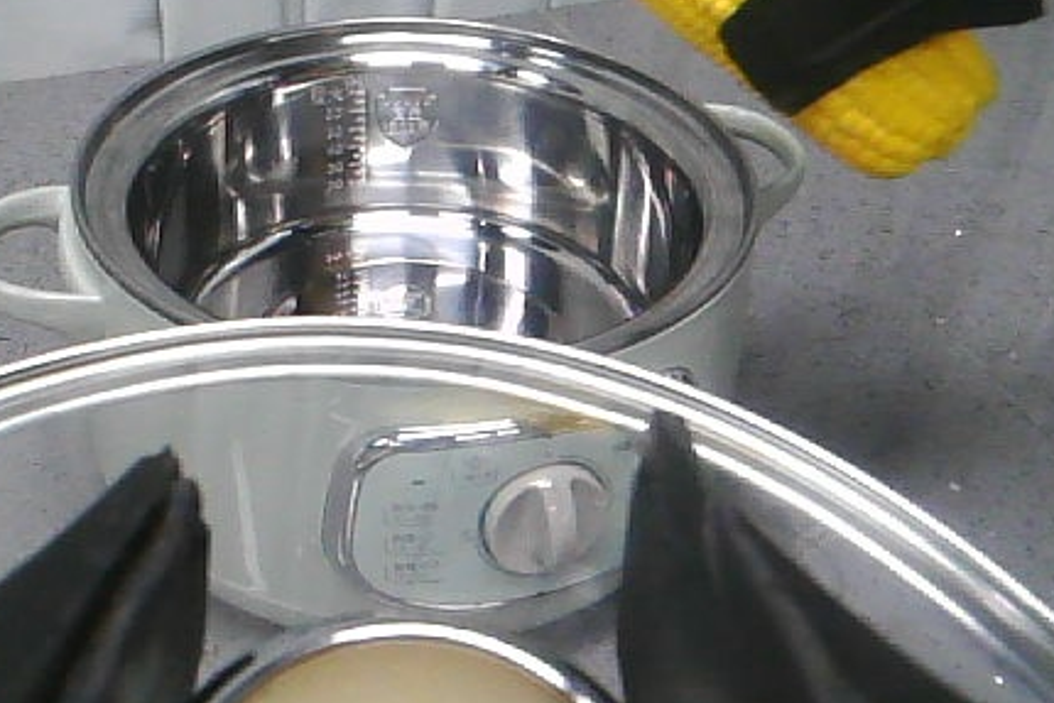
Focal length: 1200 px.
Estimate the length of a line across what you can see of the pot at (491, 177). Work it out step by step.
Physical size ~ 22.8 cm
Edges: (76, 165), (762, 220)
Apparent size = sqrt((762 - 76)**2 + (220 - 165)**2) = 688 px
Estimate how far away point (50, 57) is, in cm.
74.5
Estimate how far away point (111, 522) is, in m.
0.10
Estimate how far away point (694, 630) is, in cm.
9.9
